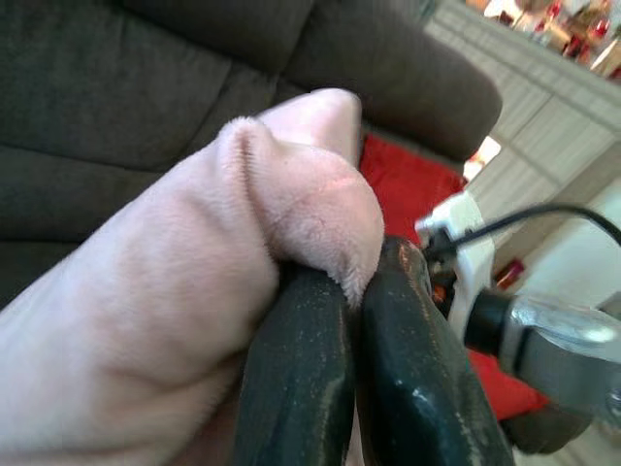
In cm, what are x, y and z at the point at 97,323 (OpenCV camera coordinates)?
(-3.8, 1.7, 6.9)

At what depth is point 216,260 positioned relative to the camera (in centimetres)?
6.7

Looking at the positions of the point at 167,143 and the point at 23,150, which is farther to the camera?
the point at 167,143

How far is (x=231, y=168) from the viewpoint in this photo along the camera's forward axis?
6.8cm

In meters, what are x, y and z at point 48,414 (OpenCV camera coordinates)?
(-0.048, 0.033, 0.070)

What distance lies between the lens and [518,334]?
0.26 metres

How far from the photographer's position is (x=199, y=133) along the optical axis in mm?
601

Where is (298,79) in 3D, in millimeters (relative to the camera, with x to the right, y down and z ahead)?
(-26, -268, 697)

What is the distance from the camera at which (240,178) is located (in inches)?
2.69

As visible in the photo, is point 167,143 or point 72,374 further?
point 167,143

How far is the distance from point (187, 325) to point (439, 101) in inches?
35.94

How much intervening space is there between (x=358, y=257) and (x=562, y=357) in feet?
0.81

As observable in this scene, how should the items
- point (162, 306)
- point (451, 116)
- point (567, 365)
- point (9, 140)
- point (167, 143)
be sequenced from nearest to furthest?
point (162, 306), point (567, 365), point (9, 140), point (167, 143), point (451, 116)

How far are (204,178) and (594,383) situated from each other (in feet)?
0.91

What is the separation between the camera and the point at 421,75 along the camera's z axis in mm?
824

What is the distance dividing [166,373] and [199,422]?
0.01 metres

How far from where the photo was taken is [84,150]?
502 mm

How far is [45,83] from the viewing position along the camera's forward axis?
0.45m

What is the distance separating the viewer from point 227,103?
24.30 inches

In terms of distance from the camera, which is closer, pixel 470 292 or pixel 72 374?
pixel 72 374

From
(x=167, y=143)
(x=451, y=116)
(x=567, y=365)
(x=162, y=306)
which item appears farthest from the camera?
(x=451, y=116)

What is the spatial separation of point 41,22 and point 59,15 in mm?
22
